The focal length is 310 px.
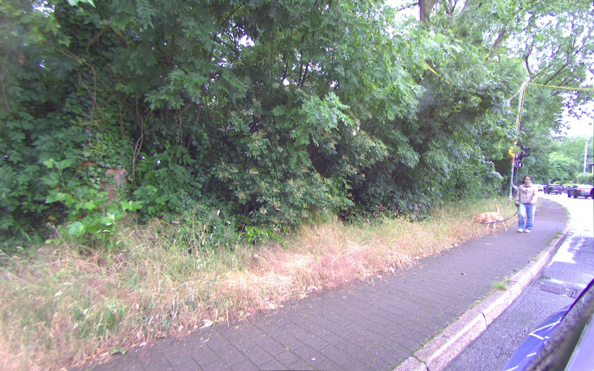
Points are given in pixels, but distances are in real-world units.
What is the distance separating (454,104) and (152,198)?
289 inches

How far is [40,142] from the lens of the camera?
3.31 metres

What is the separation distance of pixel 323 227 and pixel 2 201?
479 cm

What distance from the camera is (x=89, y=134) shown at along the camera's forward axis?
374cm

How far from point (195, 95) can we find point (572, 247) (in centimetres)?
899

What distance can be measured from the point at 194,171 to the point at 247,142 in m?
1.11

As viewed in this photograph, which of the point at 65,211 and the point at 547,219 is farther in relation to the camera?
the point at 547,219

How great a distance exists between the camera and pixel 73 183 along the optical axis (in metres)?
3.68

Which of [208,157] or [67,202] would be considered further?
[208,157]

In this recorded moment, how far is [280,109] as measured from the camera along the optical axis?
4.43 meters

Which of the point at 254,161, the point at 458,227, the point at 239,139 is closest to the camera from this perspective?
the point at 239,139

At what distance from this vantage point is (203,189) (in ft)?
16.2

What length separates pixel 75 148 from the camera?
3765 mm

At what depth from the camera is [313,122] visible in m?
3.75

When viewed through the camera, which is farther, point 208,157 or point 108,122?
point 208,157

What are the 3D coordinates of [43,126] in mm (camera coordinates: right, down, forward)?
(-3006, -647, 3705)

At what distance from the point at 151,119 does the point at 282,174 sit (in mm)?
2240

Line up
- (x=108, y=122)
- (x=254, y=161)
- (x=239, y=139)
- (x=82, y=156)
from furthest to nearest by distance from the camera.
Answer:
1. (x=254, y=161)
2. (x=239, y=139)
3. (x=108, y=122)
4. (x=82, y=156)

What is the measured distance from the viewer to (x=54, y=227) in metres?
3.59

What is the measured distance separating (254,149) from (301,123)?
688 millimetres

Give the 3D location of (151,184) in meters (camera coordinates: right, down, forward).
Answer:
(-1.99, 0.03, 4.32)

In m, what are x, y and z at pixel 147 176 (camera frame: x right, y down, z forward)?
(-2.02, -0.07, 4.27)

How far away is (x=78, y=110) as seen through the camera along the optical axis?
149 inches
